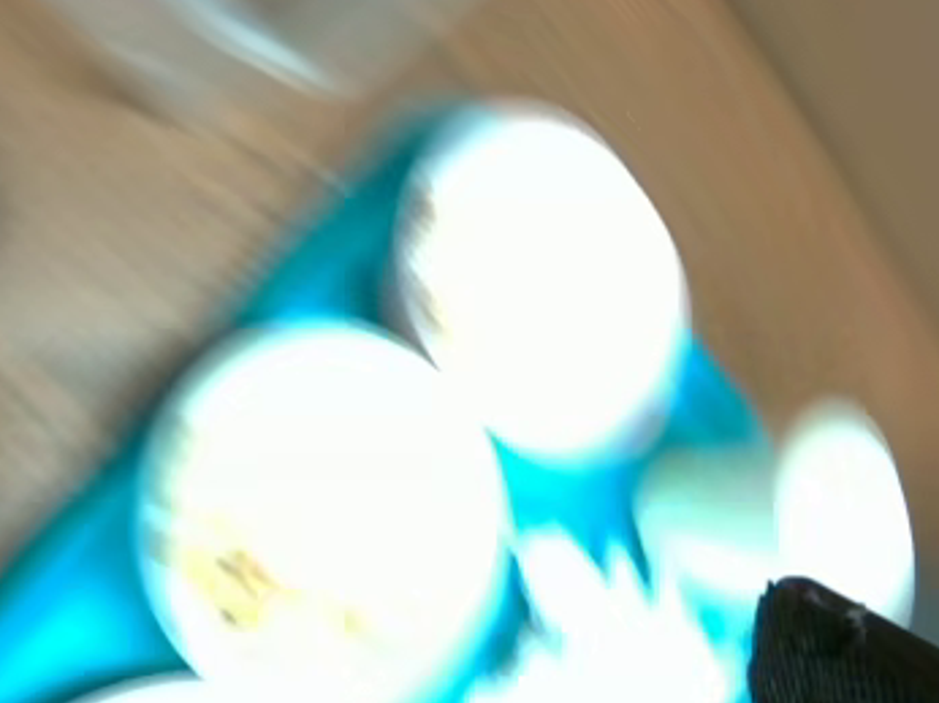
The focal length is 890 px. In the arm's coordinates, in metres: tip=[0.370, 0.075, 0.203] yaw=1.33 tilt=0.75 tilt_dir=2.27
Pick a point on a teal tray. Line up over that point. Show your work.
Teal tray: at (58, 636)
Where the gripper would land: (24, 474)
Offset right in the picture ≈ 0.011 m
Offset up in the picture ≈ -0.050 m
Picture right, in the arm's axes = (cos(yaw), sin(yaw)) = (cos(1.33), sin(1.33)) = (0.238, 0.971)
Picture up, in the arm's axes = (-sin(yaw), cos(yaw)) = (-0.971, 0.238)
Move = offset right × picture right + offset up × picture up = 0.011 × (0.238, 0.971) + (-0.050) × (-0.971, 0.238) = (0.051, -0.001) m
Target = tip + move = (0.370, 0.075) + (0.051, -0.001) = (0.421, 0.074) m
Distance to move = √(0.051² + (-0.001)²) = 0.051 m
Already lined up (within 0.02 m)? 0.051 ≥ 0.02, so no
